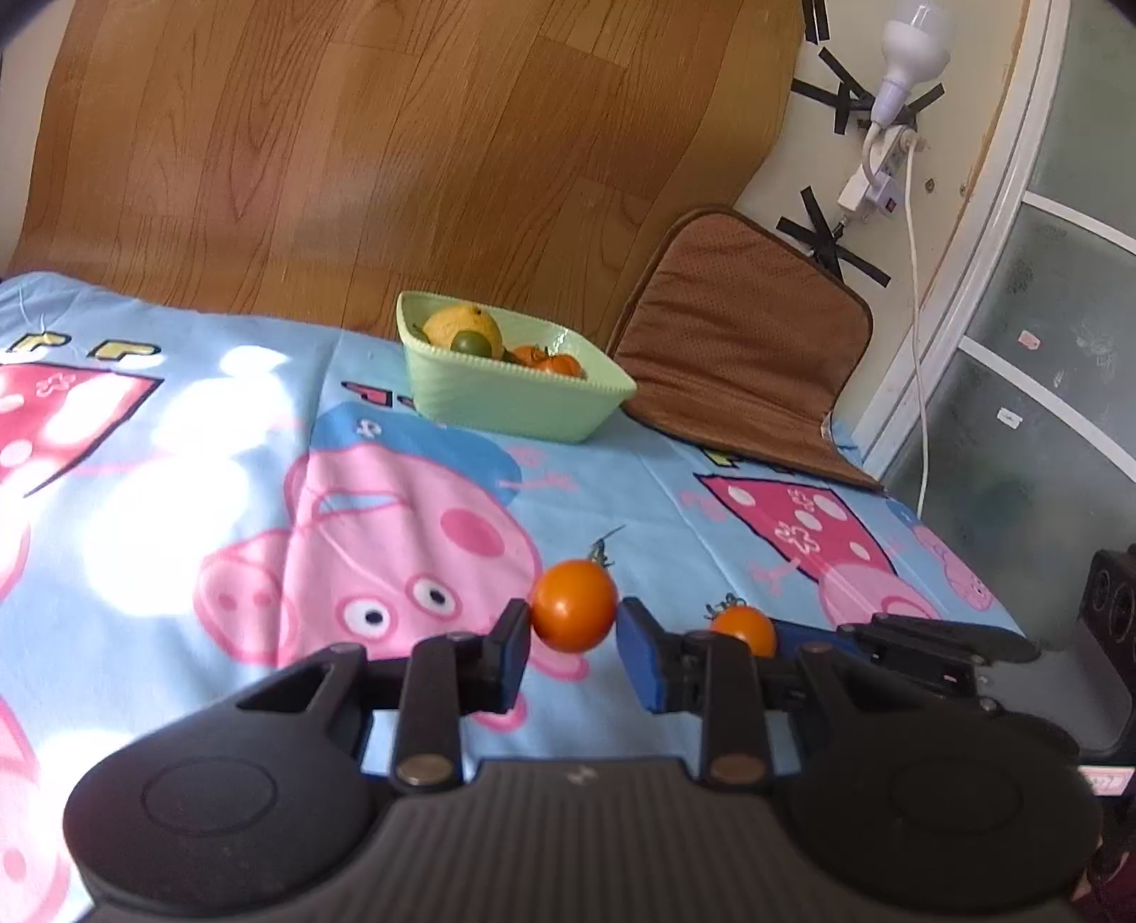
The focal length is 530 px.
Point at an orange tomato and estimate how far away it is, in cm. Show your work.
Position in the image: (574, 597)
Endpoints: (573, 559), (573, 653)
Apparent size = 653 - 559 = 94 px
Real size ~ 2.8 cm
Depth = focal length * real size / apparent size = 530 * 2.8 / 94 = 15.8 cm
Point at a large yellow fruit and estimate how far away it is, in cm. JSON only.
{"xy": [444, 325], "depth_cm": 36.8}
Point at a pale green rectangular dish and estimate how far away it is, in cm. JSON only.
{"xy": [459, 389], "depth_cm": 32.6}
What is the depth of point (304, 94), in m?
0.319
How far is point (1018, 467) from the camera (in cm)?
55.1
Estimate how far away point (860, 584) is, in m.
0.368
